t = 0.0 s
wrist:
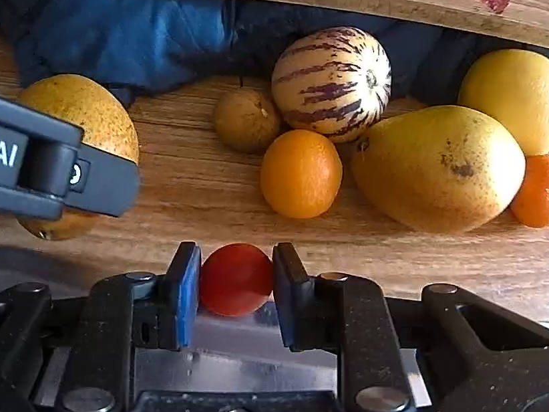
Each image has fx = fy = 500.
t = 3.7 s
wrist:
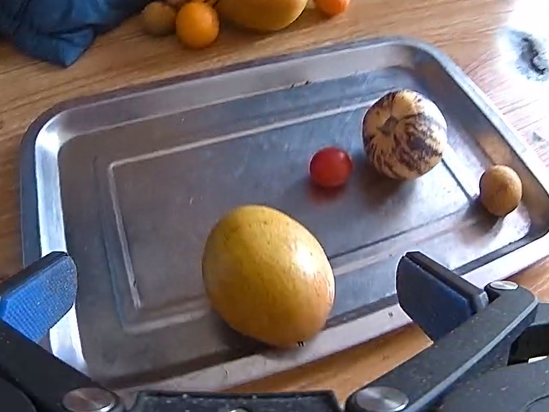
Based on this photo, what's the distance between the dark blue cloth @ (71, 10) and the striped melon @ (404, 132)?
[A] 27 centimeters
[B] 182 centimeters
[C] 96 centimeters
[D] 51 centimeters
A
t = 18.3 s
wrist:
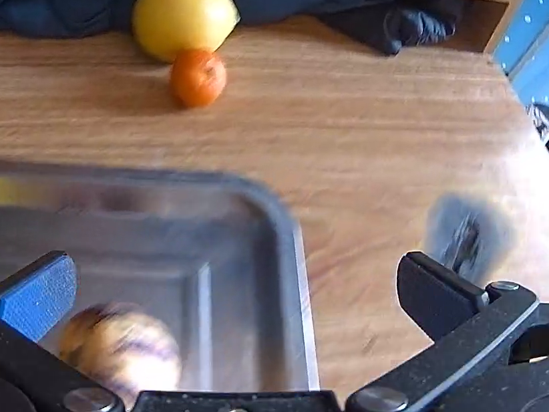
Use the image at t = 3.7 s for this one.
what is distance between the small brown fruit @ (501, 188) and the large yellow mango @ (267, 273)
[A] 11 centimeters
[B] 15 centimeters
B
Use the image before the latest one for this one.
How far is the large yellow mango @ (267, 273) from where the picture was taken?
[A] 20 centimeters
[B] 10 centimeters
A
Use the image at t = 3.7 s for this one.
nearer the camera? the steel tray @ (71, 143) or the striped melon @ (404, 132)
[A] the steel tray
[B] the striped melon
B
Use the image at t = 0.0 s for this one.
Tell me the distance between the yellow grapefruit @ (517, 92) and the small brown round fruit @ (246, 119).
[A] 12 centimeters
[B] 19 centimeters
A
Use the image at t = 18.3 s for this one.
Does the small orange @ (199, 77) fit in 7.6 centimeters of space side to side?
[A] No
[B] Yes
B
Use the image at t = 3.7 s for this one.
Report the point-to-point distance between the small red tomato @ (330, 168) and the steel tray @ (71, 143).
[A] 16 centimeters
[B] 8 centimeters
A
